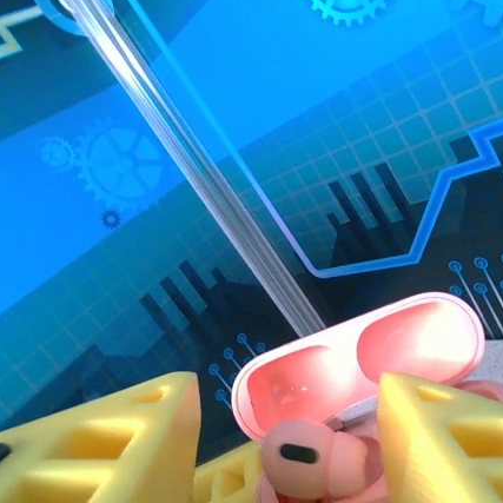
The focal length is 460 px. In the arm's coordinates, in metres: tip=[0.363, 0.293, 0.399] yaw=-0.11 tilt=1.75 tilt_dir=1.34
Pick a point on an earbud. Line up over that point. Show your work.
Earbud: at (312, 462)
Going straight down, the gripper lands at: (325, 446)
Offset right in the picture: about -0.005 m
Offset up in the picture: about 0.000 m
Picture right, in the arm's axes = (cos(yaw), sin(yaw)) = (cos(-0.11), sin(-0.11)) = (0.994, -0.110)
Picture up, in the arm's axes = (-sin(yaw), cos(yaw)) = (0.110, 0.994)
Move = offset right * picture right + offset up * picture up = -0.005 * (0.994, -0.110) + 0.000 * (0.110, 0.994) = (-0.005, 0.001) m
New position = tip + move = (0.363, 0.293) + (-0.005, 0.001) = (0.358, 0.294) m
Length of the move = sqrt((-0.005)^2 + 0.001^2) = 0.005 m
Lined up already (within 0.02 m)? 0.005 < 0.02, so yes
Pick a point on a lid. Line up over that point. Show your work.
Lid: at (428, 335)
Going straight down, the gripper lands at: (325, 446)
Offset right in the picture: about 0.030 m
Offset up in the picture: about 0.014 m
Picture right, in the arm's axes = (cos(yaw), sin(yaw)) = (cos(-0.11), sin(-0.11)) = (0.994, -0.110)
Picture up, in the arm's axes = (-sin(yaw), cos(yaw)) = (0.110, 0.994)
Move = offset right * picture right + offset up * picture up = 0.030 * (0.994, -0.110) + 0.014 * (0.110, 0.994) = (0.031, 0.011) m
New position = tip + move = (0.363, 0.293) + (0.031, 0.011) = (0.394, 0.304) m
Length of the move = sqrt(0.031^2 + 0.011^2) = 0.033 m
Lined up already (within 0.02 m)? 0.033 >= 0.02, so no
